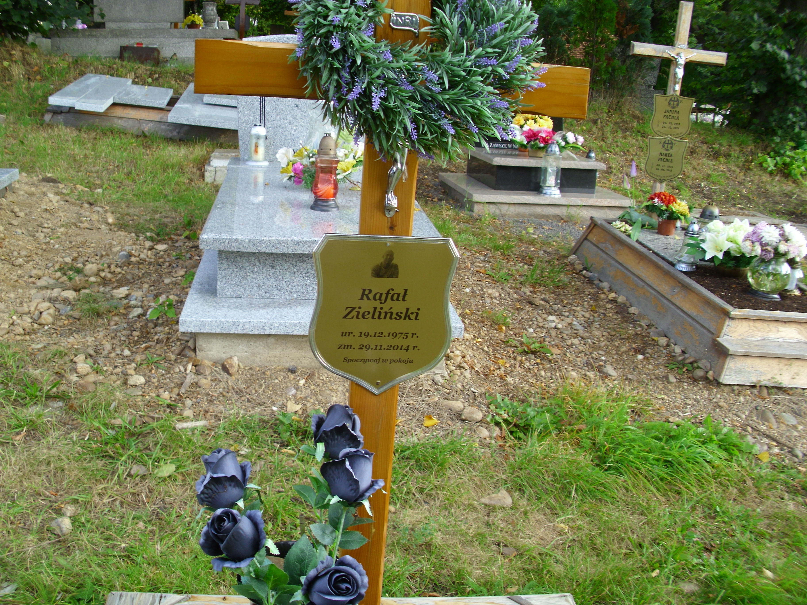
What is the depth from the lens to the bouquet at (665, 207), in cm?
477.2
